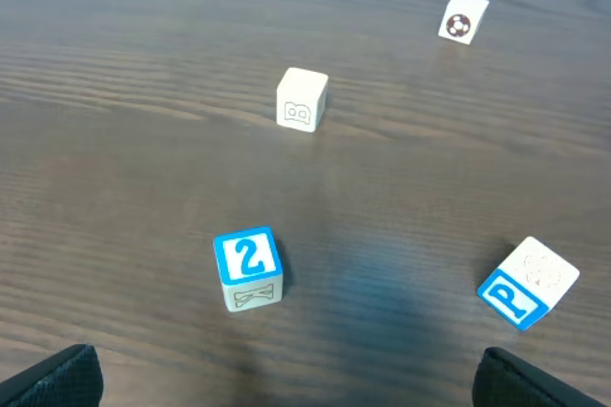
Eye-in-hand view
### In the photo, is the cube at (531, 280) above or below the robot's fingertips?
The cube at (531, 280) appears above the robot's fingertips in the photo.

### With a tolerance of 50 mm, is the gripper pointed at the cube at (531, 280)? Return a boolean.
False

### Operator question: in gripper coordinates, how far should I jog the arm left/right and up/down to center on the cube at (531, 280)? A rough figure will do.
In the gripper's frame, pointing the fingers straight at the cube at (531, 280) calls for a shift of 122 mm to the right and 40 mm down.

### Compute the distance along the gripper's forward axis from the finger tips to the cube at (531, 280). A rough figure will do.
Depth-wise, along the approach, the cube at (531, 280) lies in front of the fingers by 97 mm.

